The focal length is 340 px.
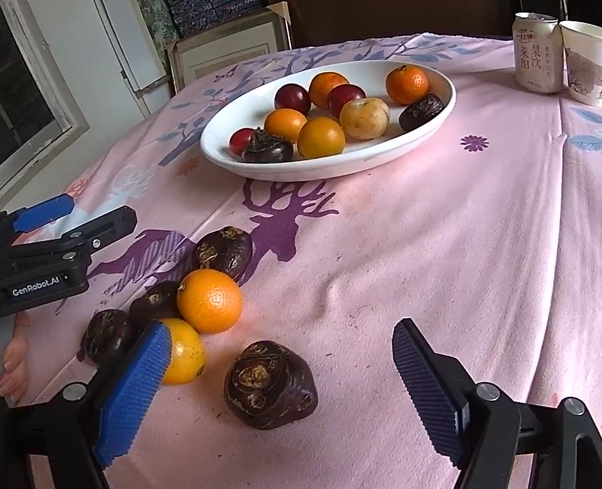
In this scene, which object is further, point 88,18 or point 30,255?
point 88,18

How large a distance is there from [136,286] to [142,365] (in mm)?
170

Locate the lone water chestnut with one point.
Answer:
[270,385]

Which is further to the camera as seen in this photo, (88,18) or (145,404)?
(88,18)

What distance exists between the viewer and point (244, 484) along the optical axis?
0.117 meters

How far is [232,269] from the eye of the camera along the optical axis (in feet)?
0.668

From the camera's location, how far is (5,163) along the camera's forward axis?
93.2cm

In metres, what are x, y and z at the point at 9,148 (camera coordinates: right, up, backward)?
(-1.436, 0.470, -1.144)

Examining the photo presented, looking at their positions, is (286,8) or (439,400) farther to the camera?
(286,8)

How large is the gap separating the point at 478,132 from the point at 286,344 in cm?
24.2

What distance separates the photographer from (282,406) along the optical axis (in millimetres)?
130

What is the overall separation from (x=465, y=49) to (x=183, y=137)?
45.9cm

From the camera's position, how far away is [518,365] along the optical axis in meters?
0.122

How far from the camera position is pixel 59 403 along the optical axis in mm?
61

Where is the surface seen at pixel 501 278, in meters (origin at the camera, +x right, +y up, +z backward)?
(0.109, -0.019, -0.159)

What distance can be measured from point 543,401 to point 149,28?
181.0 cm

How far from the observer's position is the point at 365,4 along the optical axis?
37.50 inches

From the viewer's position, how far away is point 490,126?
0.262 meters
